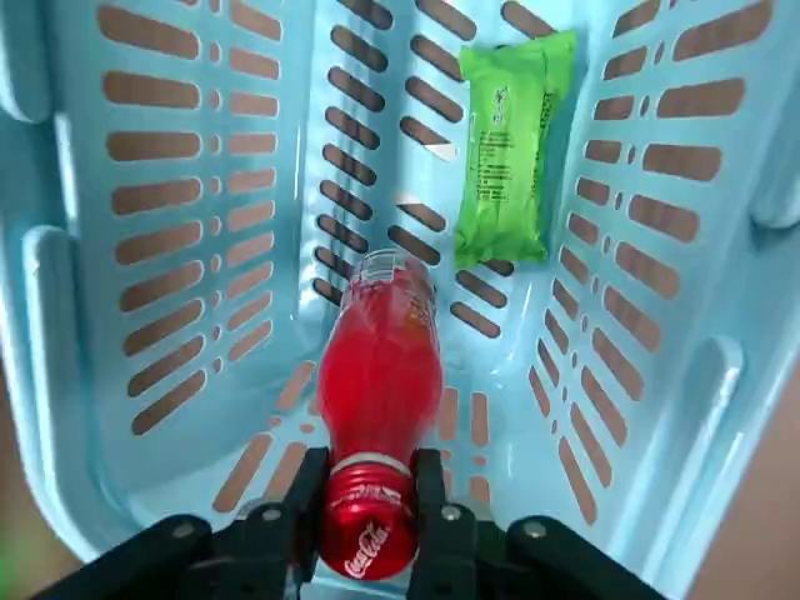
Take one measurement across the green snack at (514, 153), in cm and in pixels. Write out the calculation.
Real size ≈ 11.7 cm
Edges: (511, 261), (518, 43)
Size in pixels = √((518 - 511)² + (261 - 43)²) = 218 px
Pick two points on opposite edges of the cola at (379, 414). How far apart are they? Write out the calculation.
Real size ≈ 3.7 cm
Edges: (321, 405), (430, 423)
Size in pixels = √((430 - 321)² + (423 - 405)²) = 110 px
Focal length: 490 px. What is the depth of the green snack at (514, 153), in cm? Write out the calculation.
Distance from the camera = focal length · real size / size in pixels = 490 · 11.7 / 218 = 26.3 cm
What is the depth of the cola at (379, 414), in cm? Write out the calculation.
Distance from the camera = focal length · real size / size in pixels = 490 · 3.7 / 110 = 16.5 cm
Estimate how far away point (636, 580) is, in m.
0.087
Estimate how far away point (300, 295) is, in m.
0.330
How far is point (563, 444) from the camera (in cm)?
23.0
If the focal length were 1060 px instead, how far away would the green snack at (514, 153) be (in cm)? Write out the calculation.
Distance from the camera = focal length · real size / size in pixels = 1060 · 11.7 / 218 = 56.9 cm
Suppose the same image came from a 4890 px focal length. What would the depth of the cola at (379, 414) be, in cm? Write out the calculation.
Distance from the camera = focal length · real size / size in pixels = 4890 · 3.7 / 110 = 164.5 cm
